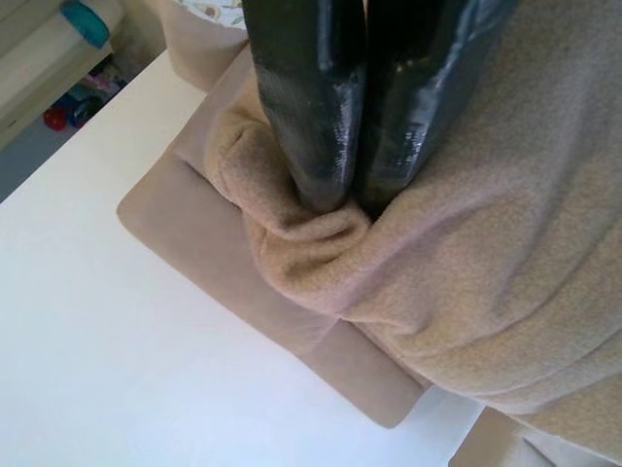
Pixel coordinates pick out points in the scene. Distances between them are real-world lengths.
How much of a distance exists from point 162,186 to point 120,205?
0.111 m

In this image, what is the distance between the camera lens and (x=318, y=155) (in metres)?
0.069

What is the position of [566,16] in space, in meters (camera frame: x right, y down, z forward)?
(0.053, -0.045, 0.080)

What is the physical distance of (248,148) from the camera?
0.272 feet

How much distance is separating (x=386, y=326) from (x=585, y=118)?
7.2cm

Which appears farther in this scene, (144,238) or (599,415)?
(144,238)

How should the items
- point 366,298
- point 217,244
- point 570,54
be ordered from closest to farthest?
1. point 570,54
2. point 366,298
3. point 217,244

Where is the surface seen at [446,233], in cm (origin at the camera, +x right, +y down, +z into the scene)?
(3.3, -0.1, 9.4)

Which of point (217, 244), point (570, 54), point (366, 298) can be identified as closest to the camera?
point (570, 54)

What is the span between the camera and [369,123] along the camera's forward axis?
0.213ft

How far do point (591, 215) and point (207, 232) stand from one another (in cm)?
83.6

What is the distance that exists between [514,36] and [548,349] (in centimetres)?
7.9

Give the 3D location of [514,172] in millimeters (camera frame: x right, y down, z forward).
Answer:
(45, -14, 86)

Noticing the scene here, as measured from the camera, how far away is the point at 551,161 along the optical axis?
0.291 ft

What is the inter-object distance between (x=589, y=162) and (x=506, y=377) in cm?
6.3

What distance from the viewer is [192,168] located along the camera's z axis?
0.871 metres

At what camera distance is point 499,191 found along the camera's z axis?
0.087 m

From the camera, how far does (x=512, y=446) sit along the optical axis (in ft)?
3.030

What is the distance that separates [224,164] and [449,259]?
6.0cm

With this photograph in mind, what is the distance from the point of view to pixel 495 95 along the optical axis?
3.22 inches

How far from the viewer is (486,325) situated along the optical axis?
0.105 m

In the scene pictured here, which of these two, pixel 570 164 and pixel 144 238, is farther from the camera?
pixel 144 238

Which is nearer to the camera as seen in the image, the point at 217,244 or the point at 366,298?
the point at 366,298
